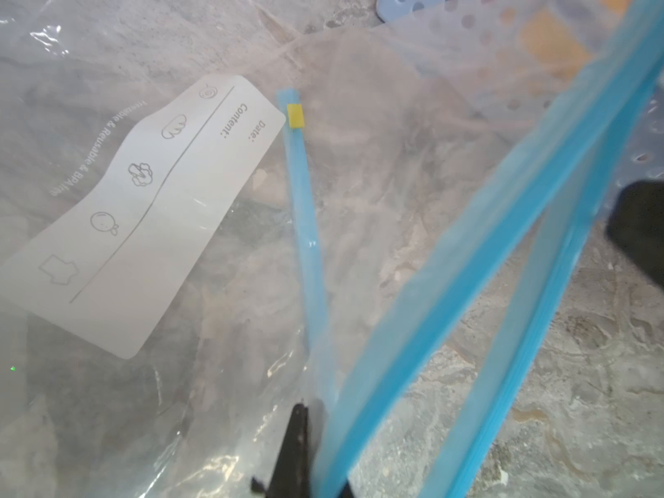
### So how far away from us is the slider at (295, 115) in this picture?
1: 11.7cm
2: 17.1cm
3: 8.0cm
2: 17.1cm

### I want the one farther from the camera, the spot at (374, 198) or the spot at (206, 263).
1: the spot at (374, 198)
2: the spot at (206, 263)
1: the spot at (374, 198)

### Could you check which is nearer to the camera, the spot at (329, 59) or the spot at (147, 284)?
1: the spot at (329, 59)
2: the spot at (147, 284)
2: the spot at (147, 284)

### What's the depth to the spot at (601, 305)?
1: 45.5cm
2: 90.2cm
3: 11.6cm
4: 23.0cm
4: 23.0cm

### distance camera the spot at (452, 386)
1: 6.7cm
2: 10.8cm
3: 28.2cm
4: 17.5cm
4: 17.5cm

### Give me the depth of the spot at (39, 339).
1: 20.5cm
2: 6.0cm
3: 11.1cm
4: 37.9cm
3: 11.1cm

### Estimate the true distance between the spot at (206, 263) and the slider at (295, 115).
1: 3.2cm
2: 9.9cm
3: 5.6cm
2: 9.9cm

